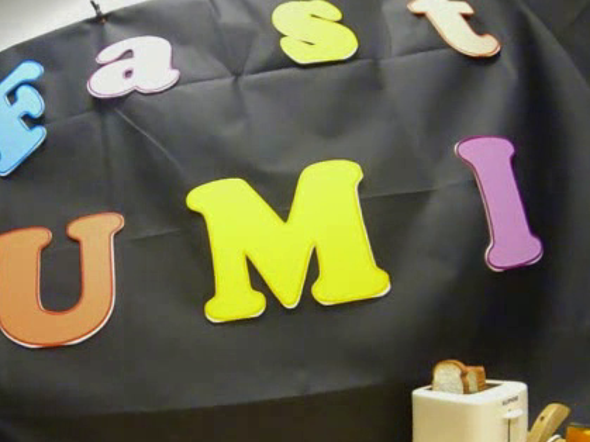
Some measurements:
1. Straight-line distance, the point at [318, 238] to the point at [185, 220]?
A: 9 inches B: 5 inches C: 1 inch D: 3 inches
A
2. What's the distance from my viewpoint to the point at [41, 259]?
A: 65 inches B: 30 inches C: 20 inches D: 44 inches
B
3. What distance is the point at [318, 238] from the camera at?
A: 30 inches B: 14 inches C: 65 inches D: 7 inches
A
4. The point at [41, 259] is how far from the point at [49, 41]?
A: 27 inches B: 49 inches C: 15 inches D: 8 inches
A
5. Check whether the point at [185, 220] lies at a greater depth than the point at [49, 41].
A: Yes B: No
B
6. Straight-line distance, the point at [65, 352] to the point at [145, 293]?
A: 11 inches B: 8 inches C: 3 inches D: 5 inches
B
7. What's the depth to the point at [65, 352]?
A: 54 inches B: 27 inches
B
